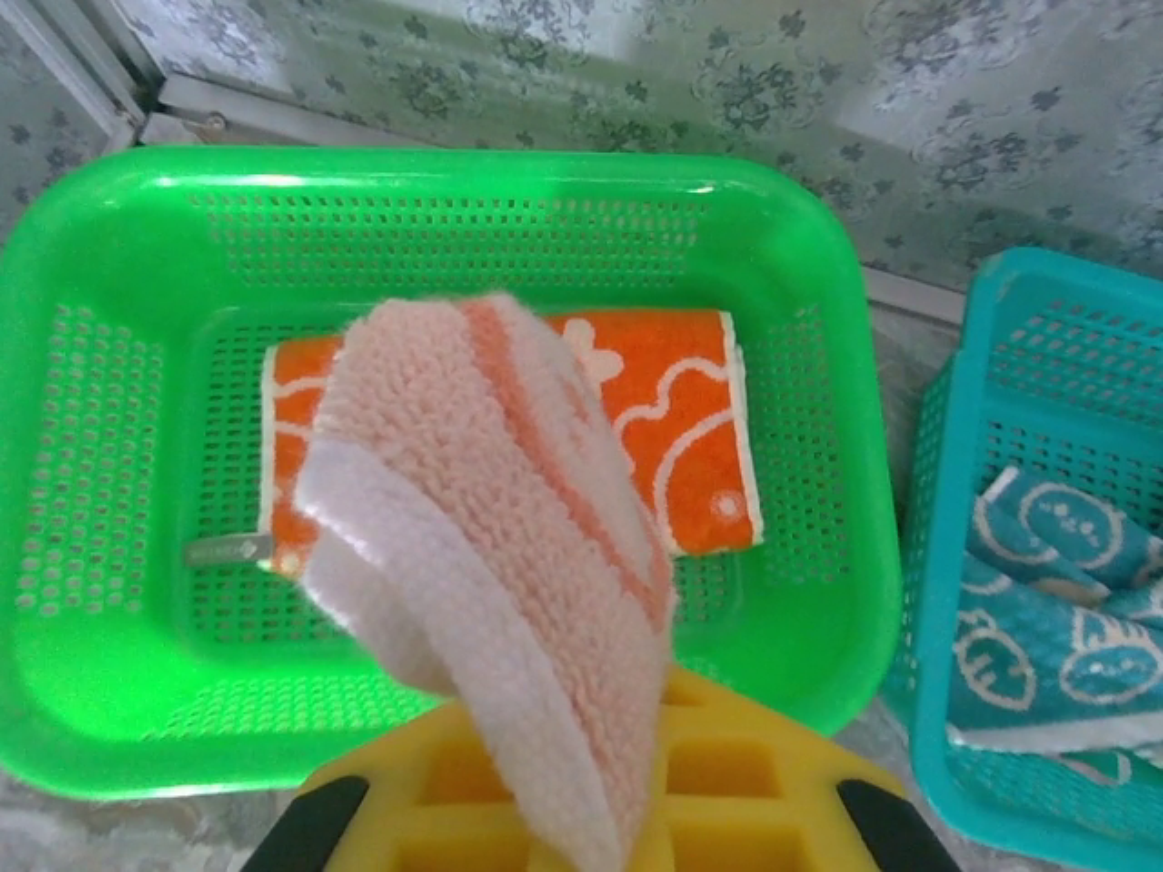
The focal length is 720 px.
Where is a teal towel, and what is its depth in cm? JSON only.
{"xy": [1056, 627], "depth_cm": 35.3}
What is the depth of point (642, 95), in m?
0.36
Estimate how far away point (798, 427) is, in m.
0.35
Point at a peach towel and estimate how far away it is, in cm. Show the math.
Position in the image: (491, 545)
Edges: (336, 364), (658, 702)
Size in the image = √((658 - 336)² + (702 - 364)²) = 467 px
True size ≈ 4.3 cm
Distance = focal length · true size / size in the image = 720 · 4.3 / 467 = 6.6 cm
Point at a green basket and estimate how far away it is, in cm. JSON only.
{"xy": [109, 453], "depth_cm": 33.1}
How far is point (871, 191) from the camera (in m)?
0.39
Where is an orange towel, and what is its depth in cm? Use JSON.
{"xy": [673, 427], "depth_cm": 37.8}
